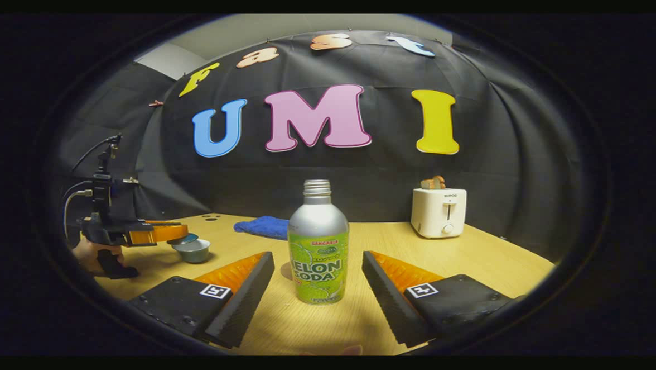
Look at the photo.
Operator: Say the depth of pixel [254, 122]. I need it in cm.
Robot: ~55.4 cm
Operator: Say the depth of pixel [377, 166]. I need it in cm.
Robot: ~54.9 cm
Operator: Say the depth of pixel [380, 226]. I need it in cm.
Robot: ~55.5 cm
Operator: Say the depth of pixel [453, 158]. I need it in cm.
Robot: ~48.9 cm
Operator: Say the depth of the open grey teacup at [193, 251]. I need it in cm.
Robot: ~21.6 cm
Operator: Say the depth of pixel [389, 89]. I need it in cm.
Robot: ~47.5 cm
